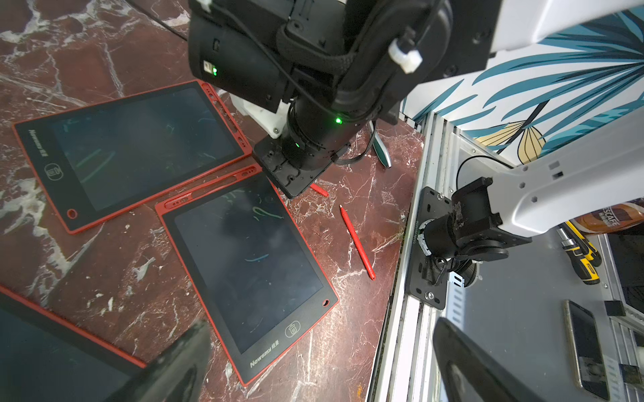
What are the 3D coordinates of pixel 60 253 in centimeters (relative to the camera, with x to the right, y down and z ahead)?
(-27.1, 5.2, 23.4)

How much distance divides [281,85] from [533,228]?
0.296 metres

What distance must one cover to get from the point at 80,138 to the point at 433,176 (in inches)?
22.22

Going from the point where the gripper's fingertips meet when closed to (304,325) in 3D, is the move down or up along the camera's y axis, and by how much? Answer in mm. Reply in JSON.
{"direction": "down", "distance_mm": 100}

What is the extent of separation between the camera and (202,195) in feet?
0.982

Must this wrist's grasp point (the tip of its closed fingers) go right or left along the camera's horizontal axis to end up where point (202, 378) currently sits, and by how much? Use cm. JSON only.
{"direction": "left", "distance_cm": 4.7}

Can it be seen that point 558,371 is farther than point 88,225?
Yes

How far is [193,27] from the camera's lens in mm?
125

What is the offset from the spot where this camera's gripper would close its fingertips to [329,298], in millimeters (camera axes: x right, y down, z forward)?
(11, 77, 215)

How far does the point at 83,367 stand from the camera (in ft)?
0.685

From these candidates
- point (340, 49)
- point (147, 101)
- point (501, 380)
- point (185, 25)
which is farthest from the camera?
point (185, 25)

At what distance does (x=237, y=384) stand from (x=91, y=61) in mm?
441

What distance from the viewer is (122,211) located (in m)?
0.263

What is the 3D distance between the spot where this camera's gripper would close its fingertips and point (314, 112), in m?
0.127

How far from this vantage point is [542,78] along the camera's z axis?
1.402 feet

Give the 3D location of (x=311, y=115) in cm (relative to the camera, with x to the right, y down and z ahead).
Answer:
(-0.7, -5.8, 16.6)

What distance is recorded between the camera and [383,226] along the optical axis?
0.385 metres

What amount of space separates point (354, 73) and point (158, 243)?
0.921ft

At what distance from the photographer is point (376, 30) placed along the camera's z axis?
0.321 ft

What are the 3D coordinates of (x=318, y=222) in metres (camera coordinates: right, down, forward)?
(-0.004, 0.032, 0.347)

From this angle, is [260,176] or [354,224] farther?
[354,224]

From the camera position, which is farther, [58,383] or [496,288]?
[496,288]

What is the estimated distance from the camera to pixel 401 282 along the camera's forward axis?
1.168ft

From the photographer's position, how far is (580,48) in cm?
37.8

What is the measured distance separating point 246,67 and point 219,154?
22.0 centimetres

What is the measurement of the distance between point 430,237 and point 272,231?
25.0 centimetres

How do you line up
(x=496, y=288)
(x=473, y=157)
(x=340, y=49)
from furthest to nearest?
(x=473, y=157)
(x=496, y=288)
(x=340, y=49)
